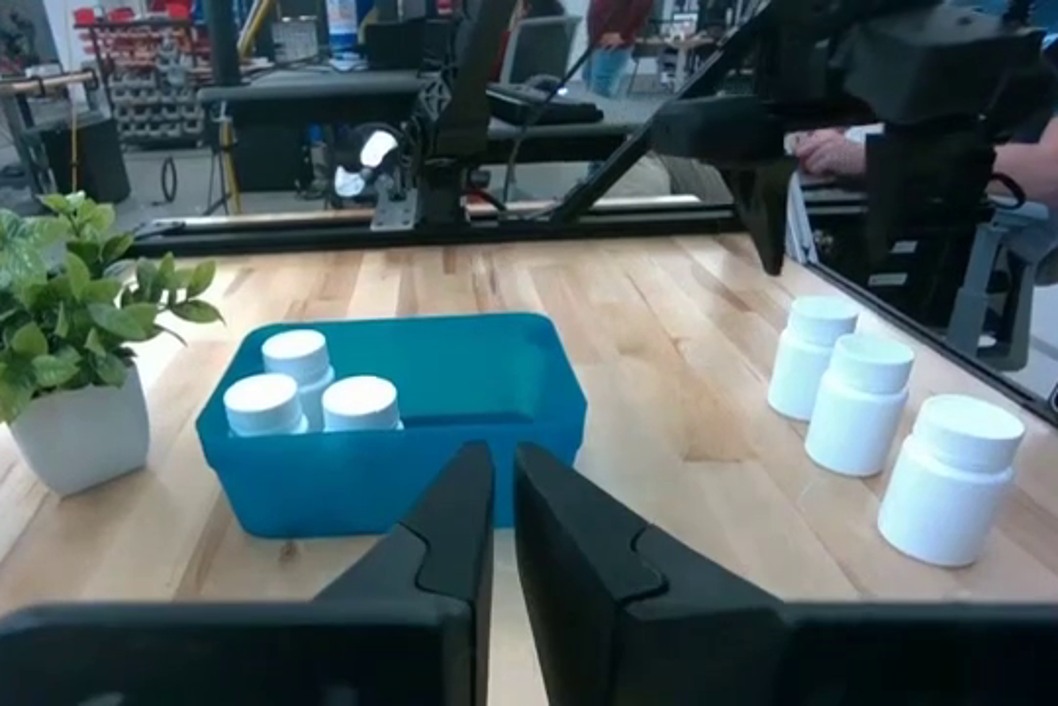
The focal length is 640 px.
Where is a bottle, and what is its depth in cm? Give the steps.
Pixel: (951, 483)
Edge pixels: (914, 555), (986, 403)
Apparent size = sqrt((986 - 914)**2 + (555 - 403)**2) = 168 px
Actual size ~ 7.7 cm
Distance from the camera = focal length * actual size / apparent size = 640 * 7.7 / 168 = 29.3 cm
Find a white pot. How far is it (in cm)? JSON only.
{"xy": [79, 430], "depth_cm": 34.2}
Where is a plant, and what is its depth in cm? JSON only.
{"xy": [61, 320], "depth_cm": 29.8}
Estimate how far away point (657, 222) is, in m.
0.78
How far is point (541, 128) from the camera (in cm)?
117.9
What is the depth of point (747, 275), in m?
0.65
